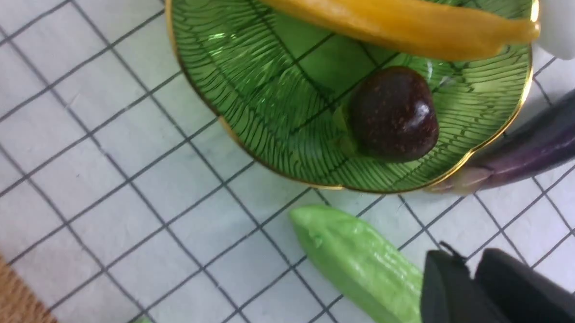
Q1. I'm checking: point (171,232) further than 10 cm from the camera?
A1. Yes.

